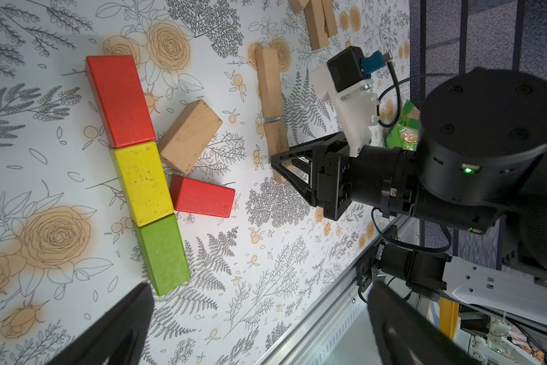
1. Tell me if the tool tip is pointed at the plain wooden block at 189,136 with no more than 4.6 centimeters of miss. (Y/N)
N
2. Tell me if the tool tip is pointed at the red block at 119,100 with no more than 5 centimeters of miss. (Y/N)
N
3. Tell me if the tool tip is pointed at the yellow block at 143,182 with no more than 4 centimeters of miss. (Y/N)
N
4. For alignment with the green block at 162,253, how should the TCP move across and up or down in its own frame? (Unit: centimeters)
It's 8.0 centimeters left and 5.7 centimeters down.
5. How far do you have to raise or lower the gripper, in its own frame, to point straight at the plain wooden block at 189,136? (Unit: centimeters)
It's 2.3 centimeters up in the gripper's frame.
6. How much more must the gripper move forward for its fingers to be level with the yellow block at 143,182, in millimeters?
Still 87 millimeters.
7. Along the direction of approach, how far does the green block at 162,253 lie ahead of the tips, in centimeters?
Close to 7.3 centimeters.
